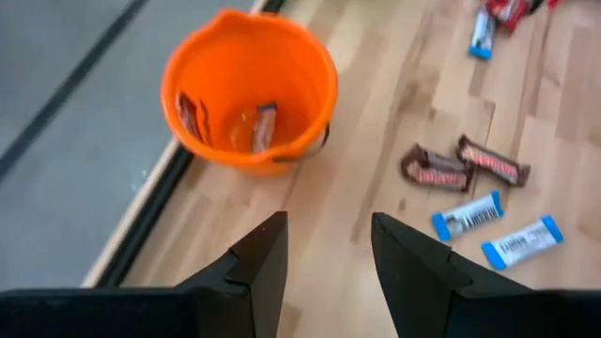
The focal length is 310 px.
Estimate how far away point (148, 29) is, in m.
1.508
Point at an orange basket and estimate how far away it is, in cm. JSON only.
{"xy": [251, 62], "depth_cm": 35.9}
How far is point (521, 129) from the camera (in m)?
0.426
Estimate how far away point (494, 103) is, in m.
0.438
